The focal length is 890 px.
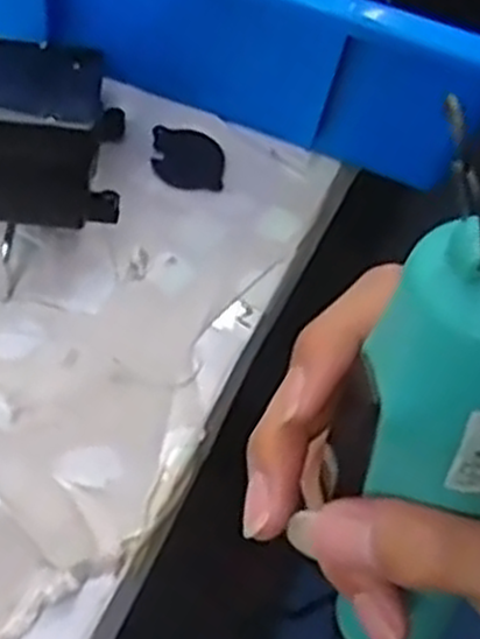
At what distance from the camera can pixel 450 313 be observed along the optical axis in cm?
17.4

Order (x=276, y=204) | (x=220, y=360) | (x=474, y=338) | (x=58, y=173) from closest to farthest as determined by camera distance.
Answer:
1. (x=474, y=338)
2. (x=58, y=173)
3. (x=220, y=360)
4. (x=276, y=204)

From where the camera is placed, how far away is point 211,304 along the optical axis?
36.7 cm

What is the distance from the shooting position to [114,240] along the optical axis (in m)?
0.370

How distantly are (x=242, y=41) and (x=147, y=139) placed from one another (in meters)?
0.067

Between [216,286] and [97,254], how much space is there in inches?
2.00

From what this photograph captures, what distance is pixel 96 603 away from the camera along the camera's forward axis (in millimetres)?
301

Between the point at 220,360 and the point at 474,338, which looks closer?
the point at 474,338

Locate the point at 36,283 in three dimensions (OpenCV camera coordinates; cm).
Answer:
(-8.3, -1.5, 35.8)

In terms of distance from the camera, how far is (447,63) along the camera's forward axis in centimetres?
33.1

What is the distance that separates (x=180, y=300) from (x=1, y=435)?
92mm

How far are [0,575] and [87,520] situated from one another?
0.035 m

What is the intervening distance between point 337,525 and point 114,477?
0.418ft

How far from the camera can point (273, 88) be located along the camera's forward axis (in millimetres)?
382

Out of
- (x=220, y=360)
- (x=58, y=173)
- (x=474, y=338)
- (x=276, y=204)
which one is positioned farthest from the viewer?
(x=276, y=204)

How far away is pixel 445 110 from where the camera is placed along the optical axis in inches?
13.97

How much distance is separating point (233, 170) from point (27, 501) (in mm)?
176

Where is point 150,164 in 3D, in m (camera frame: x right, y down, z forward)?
(-0.040, -0.069, 0.393)

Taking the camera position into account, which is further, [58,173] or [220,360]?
[220,360]

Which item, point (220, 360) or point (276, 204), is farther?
point (276, 204)

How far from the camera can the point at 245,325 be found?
1.195ft

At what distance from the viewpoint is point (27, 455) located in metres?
0.317

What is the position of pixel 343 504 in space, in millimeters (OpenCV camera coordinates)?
(23, 43, 215)
